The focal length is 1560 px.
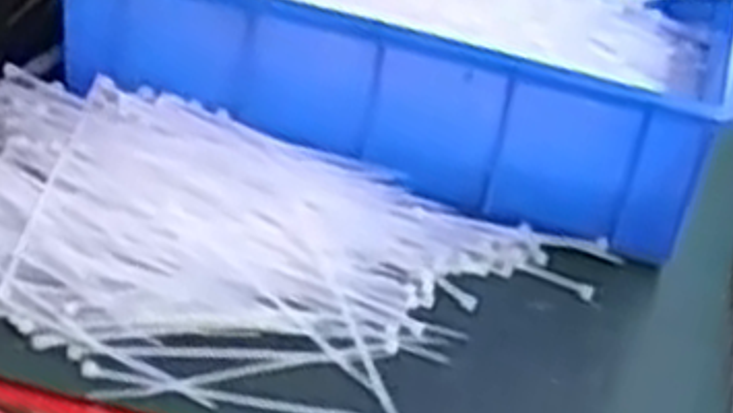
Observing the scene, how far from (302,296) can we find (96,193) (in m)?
0.094

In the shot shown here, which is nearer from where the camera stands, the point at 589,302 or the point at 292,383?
the point at 292,383

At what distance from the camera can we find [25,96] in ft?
2.189

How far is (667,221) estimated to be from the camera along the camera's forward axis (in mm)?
645

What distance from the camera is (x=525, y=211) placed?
0.658 metres

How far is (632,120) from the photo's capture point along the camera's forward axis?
61.4 centimetres

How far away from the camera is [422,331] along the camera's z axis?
612mm

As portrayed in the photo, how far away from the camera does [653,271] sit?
2.165 ft

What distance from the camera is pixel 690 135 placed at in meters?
0.612

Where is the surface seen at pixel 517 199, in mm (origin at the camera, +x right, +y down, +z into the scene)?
(63, -3, 655)

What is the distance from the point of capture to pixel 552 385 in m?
0.606

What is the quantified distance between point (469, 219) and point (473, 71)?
69mm

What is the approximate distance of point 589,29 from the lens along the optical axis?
709mm

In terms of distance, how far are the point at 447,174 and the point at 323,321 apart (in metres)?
0.091

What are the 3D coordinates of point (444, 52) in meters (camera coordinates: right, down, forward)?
(0.031, -0.061, 0.614)

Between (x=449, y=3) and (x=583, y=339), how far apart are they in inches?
6.82

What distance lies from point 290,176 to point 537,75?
0.109 m

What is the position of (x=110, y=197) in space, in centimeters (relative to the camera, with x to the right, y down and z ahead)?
(-10.2, -0.4, 62.3)

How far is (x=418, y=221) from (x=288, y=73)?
81mm

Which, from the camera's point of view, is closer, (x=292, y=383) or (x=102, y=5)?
(x=292, y=383)
